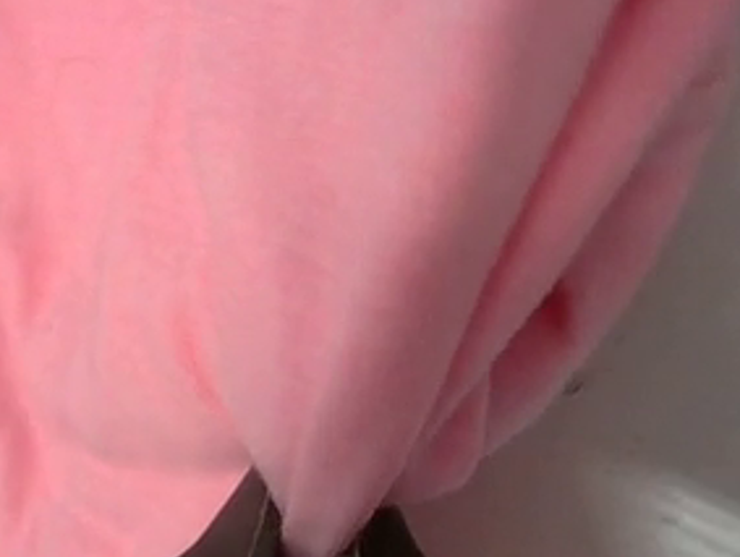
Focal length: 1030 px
excess range of the surface at (576, 401) relative to the surface at (380, 116): 0.05 m
the surface at (414, 139) z distance from camera: 0.12 m
nearer of the surface at (37, 32) and the surface at (689, 312): the surface at (689, 312)
the surface at (160, 521) z-depth: 0.18 m
the surface at (37, 244) camera range: 0.20 m
distance between the surface at (37, 244) and the surface at (37, 32): 0.04 m
